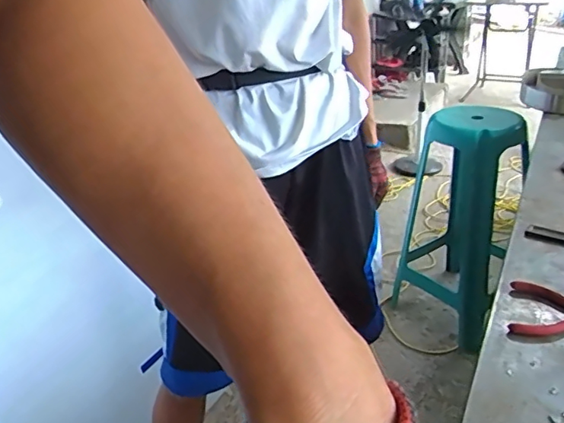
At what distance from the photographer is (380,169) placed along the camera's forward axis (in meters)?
1.057

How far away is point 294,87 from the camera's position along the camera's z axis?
2.653 ft

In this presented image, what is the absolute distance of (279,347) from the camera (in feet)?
0.574

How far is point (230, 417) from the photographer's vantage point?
151.8 centimetres

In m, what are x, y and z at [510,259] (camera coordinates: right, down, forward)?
(0.343, 0.072, 0.777)

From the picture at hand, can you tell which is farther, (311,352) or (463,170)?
(463,170)

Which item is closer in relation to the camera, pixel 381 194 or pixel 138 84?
pixel 138 84

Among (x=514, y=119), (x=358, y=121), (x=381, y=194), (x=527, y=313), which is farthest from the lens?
(x=514, y=119)

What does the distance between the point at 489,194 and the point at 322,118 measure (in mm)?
1034

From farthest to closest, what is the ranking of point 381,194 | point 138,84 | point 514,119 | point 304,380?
1. point 514,119
2. point 381,194
3. point 138,84
4. point 304,380

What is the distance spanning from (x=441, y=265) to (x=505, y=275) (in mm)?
1441

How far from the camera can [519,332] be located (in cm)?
63.9

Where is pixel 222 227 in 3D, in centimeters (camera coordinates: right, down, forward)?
(-2.2, 0.6, 19.7)

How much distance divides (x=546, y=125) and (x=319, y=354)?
137.6cm

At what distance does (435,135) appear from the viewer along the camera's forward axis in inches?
65.57

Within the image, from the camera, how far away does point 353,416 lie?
171mm

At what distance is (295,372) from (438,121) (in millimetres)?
1582

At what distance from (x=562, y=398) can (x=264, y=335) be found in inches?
19.63

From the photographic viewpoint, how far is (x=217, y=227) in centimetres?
19.7

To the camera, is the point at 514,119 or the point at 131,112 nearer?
the point at 131,112

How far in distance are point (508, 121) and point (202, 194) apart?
162.9cm

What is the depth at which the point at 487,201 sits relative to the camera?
1.676 m

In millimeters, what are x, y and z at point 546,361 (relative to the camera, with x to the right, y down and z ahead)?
(305, 173, 592)
